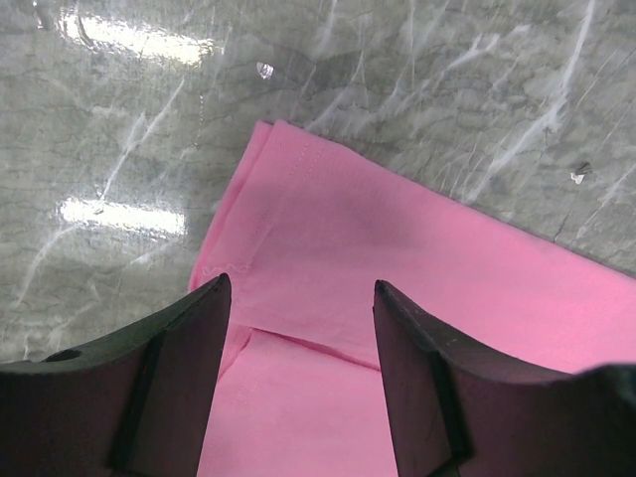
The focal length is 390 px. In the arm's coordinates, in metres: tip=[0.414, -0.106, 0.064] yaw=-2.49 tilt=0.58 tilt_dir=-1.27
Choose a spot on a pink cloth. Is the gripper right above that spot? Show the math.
Pink cloth: pixel (312, 224)
Spot straight below the gripper: (284, 244)
Offset right in the image ≈ 0.014 m
Offset up in the image ≈ 0.009 m
Image right, in the arm's axes = (cos(yaw), sin(yaw)) = (cos(-2.49), sin(-2.49)) = (-0.795, -0.606)
Image up, in the arm's axes = (-sin(yaw), cos(yaw)) = (0.606, -0.795)
Move = offset right × image right + offset up × image up = 0.014 × (-0.795, -0.606) + 0.009 × (0.606, -0.795) = (-0.006, -0.016) m
Target = tip + move = (0.414, -0.106) + (-0.006, -0.016) = (0.408, -0.122) m
Length of the move = √((-0.006)² + (-0.016)²) = 0.017 m
Lined up (within 0.02 m)? 0.017 < 0.02, so yes
